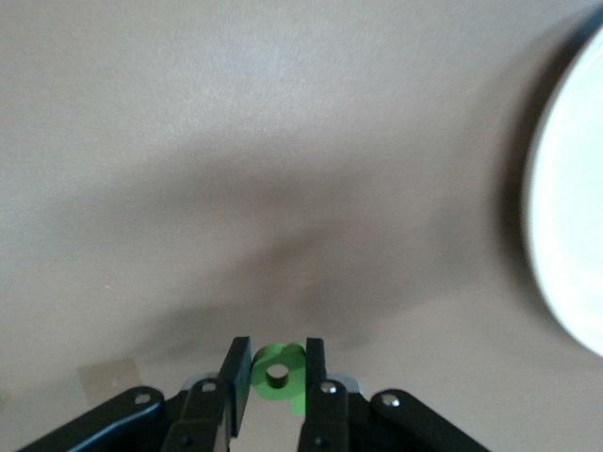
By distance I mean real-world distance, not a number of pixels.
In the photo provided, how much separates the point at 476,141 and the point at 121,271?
0.604ft

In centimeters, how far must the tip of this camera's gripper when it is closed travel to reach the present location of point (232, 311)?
3.8

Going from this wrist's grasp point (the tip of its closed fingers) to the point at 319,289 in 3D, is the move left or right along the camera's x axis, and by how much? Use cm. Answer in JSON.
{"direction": "right", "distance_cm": 1.9}

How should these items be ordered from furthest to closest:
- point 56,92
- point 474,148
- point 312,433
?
1. point 474,148
2. point 56,92
3. point 312,433

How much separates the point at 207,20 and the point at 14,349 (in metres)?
0.18

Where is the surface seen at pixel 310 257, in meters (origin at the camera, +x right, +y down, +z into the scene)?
(0.003, 0.015, 0.183)

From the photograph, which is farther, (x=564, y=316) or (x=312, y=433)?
(x=564, y=316)

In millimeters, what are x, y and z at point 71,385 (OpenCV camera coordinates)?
(-122, 83, 189)

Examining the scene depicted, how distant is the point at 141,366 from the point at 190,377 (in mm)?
26

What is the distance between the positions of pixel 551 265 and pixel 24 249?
25.6 cm

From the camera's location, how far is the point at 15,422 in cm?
19.1

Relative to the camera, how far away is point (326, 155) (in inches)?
6.78

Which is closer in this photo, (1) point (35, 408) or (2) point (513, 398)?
(1) point (35, 408)

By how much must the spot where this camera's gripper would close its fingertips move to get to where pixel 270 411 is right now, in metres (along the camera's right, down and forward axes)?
(-0.008, 0.043, 0.039)

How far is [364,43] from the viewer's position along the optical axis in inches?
6.37

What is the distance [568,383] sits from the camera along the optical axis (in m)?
0.21

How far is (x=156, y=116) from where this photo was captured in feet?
0.53

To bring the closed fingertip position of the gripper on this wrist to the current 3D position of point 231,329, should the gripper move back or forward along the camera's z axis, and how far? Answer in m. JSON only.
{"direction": "forward", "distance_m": 0.025}

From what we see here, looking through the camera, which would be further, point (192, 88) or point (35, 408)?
point (35, 408)

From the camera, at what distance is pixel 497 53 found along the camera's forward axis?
16.7 centimetres

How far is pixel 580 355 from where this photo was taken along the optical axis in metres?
0.21

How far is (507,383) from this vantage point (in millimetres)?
212

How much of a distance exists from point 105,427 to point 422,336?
0.16 m

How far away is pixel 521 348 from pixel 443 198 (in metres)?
0.10

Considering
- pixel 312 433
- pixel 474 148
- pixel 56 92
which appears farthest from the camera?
pixel 474 148

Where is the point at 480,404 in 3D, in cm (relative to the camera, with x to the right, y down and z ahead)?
(10.5, 10.5, 21.4)

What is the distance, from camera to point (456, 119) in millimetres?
173
